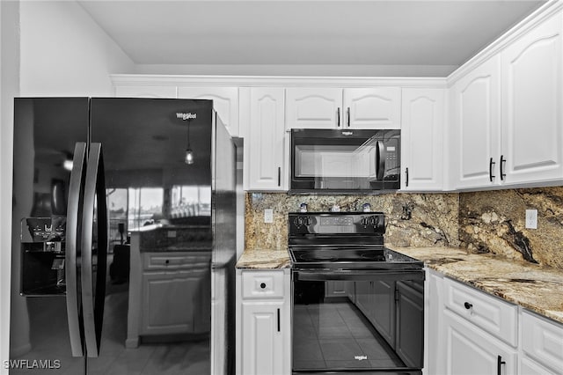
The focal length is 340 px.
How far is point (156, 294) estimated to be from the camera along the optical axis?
134 centimetres

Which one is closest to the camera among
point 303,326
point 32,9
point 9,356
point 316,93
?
point 9,356

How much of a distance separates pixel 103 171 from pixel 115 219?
20 centimetres

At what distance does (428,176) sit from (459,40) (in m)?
0.99

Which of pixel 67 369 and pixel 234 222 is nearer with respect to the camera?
pixel 67 369

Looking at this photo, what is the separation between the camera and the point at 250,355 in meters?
2.05

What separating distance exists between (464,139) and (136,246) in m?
2.08

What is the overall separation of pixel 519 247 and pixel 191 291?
6.61 ft

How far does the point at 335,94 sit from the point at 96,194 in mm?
1729

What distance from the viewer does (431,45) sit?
8.10 ft

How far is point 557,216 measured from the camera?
187 centimetres

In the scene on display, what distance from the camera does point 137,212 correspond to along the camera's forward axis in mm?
1321

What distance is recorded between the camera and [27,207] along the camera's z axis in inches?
51.3

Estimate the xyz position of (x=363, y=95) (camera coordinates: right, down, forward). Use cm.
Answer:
(59, -66, 242)

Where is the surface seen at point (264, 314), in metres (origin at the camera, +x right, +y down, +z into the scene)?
(-0.11, 0.78, 2.06)

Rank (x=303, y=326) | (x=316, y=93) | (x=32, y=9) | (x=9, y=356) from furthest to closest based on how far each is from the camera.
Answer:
(x=316, y=93) → (x=303, y=326) → (x=32, y=9) → (x=9, y=356)

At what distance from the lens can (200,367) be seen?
1387 mm

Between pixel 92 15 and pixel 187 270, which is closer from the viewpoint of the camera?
pixel 187 270

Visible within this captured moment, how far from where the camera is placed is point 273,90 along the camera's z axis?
7.90 ft

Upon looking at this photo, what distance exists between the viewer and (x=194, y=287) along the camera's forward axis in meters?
1.37

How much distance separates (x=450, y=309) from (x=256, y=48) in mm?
2157

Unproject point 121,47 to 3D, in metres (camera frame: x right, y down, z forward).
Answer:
(-1.20, -1.05, 2.52)

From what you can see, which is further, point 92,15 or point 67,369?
point 92,15
